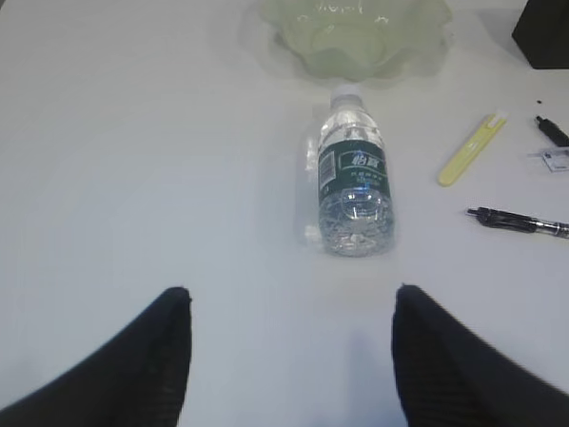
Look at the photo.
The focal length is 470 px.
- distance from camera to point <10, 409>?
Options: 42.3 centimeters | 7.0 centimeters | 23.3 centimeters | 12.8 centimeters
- 7.0 centimeters
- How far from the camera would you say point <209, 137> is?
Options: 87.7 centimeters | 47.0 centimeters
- 47.0 centimeters
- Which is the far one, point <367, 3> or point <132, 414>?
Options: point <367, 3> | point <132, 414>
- point <367, 3>
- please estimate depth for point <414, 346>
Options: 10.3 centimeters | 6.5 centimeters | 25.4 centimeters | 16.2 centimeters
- 10.3 centimeters
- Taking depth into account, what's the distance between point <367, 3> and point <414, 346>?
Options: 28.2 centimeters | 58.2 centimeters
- 58.2 centimeters
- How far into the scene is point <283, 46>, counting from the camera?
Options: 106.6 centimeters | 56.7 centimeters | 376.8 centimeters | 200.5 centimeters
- 56.7 centimeters
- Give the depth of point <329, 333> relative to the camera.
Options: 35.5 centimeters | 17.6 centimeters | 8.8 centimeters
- 35.5 centimeters
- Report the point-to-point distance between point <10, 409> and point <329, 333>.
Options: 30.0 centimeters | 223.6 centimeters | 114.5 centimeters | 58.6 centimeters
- 30.0 centimeters
